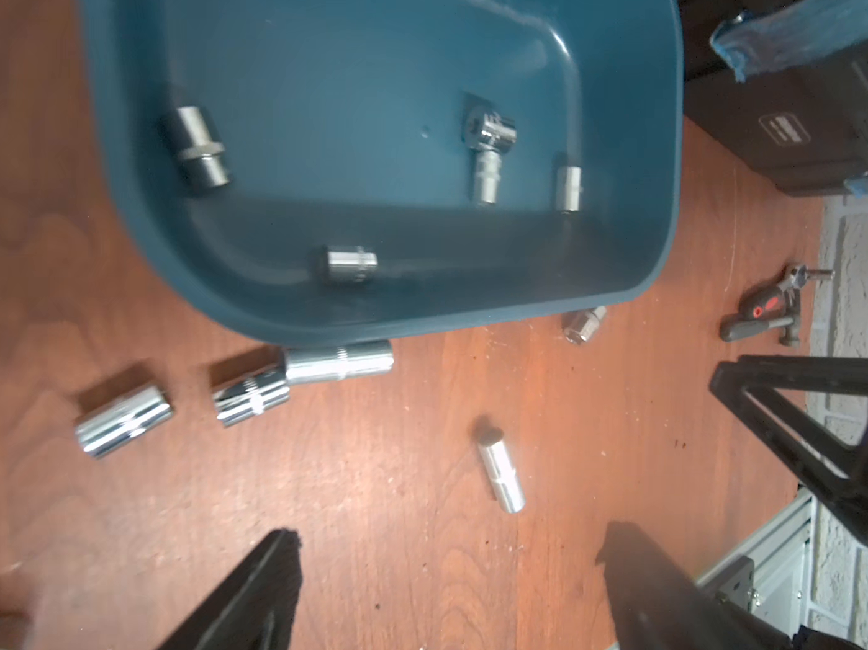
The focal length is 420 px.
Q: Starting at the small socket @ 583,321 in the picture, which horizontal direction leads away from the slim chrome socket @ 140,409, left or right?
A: right
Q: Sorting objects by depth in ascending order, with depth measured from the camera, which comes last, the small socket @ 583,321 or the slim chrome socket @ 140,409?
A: the small socket
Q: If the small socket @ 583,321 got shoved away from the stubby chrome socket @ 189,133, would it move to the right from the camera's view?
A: yes
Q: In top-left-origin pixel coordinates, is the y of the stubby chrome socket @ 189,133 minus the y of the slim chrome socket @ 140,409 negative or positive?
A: negative
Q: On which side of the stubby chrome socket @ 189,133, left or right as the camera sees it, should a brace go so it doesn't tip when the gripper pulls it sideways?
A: right
